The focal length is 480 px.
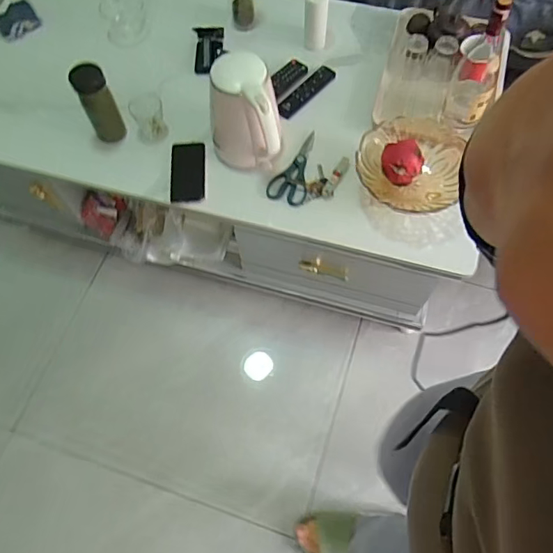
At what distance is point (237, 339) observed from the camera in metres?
1.440

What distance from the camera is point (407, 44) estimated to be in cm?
115.0

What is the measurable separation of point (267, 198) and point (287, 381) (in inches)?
22.45

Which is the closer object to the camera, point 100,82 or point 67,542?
point 100,82

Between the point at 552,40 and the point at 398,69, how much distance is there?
30.13 inches

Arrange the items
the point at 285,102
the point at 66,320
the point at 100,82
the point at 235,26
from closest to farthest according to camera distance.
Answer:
the point at 100,82, the point at 285,102, the point at 235,26, the point at 66,320

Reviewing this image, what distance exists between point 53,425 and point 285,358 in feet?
2.182

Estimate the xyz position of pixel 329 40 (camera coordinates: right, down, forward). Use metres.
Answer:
(0.136, -0.602, 1.232)

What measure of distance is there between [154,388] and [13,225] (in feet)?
2.297

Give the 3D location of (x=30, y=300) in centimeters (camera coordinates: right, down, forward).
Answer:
(-74.7, 7.3, 146.8)

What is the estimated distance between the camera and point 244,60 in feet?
2.979

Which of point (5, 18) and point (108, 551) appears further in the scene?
point (5, 18)

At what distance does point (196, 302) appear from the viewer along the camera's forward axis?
1.441 meters

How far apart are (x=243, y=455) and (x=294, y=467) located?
138 millimetres

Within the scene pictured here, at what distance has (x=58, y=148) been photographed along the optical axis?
111.4 centimetres

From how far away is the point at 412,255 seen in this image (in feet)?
3.242

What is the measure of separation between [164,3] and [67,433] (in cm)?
118.0

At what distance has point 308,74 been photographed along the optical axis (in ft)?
3.951

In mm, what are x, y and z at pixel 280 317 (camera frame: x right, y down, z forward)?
(11, 121, 1443)

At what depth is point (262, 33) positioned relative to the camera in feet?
4.154

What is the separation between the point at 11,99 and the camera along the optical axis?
1185 mm

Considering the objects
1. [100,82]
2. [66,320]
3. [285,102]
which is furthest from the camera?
[66,320]

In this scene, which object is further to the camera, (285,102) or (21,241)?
(21,241)
